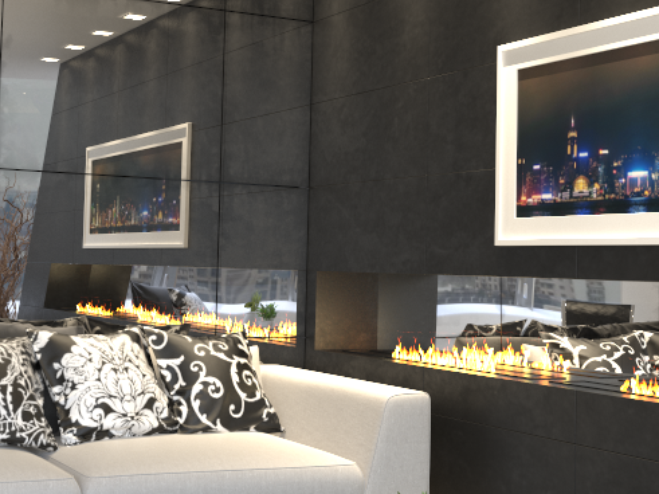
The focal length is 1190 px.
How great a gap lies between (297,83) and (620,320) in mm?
2226

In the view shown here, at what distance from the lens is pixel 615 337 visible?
480cm

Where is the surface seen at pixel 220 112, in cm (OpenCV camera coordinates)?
(-55, -68, 597)

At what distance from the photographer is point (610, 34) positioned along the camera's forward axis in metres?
4.31

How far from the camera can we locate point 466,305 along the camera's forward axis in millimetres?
5646

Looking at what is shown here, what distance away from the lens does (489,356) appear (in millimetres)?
5240

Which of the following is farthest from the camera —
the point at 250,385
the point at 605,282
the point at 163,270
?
the point at 163,270

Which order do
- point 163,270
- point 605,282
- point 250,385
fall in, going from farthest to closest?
point 163,270, point 250,385, point 605,282

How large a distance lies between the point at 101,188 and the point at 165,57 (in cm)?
74

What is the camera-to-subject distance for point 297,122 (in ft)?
20.3

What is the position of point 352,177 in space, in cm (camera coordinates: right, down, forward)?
(11, -34, 584)

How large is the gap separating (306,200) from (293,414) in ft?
4.23

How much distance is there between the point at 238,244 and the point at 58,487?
6.96 feet

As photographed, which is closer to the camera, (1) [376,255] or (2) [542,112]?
(2) [542,112]

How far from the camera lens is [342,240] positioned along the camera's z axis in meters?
5.91

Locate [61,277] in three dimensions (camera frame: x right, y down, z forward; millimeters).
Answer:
(-1267, 144, 5550)

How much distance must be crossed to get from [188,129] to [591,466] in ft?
8.54

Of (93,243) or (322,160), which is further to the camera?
(322,160)

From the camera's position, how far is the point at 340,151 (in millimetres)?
5953

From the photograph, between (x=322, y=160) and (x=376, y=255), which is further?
(x=322, y=160)

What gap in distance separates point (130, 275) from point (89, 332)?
0.34m

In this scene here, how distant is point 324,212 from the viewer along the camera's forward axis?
6.08 metres

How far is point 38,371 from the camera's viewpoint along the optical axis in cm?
486
